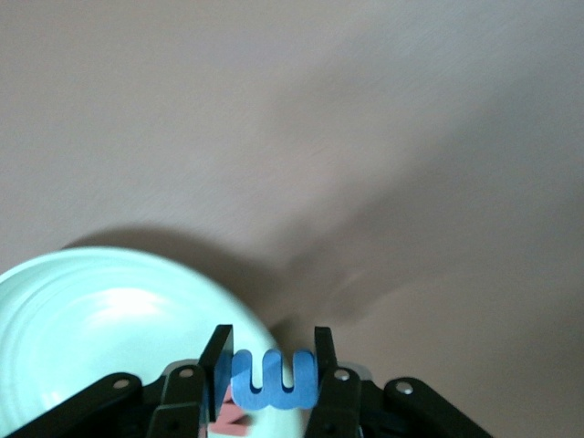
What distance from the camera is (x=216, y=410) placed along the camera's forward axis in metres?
0.128

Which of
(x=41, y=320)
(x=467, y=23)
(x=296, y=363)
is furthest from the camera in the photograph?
(x=41, y=320)

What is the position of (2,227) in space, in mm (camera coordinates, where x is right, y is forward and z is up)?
(-171, 205, -3)

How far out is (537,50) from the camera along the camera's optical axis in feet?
0.579

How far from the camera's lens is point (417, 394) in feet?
0.344

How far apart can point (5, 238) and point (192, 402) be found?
0.184 meters

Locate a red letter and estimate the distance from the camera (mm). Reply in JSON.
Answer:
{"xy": [226, 425], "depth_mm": 210}

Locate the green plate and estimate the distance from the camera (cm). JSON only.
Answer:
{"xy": [83, 329], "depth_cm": 21.0}

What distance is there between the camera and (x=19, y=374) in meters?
0.216

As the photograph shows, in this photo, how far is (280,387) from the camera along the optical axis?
0.477 ft

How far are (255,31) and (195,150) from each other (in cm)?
6.9

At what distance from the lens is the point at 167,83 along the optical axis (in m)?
0.186

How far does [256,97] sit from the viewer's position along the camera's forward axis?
186mm

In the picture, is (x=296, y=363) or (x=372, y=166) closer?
(x=296, y=363)

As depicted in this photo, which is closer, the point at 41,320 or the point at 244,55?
the point at 244,55

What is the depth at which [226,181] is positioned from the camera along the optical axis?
0.194 meters

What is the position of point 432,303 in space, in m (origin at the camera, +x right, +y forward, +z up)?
(0.079, 0.202, -0.046)

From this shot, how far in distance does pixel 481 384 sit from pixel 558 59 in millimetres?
183

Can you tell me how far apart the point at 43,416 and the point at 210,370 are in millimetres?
48
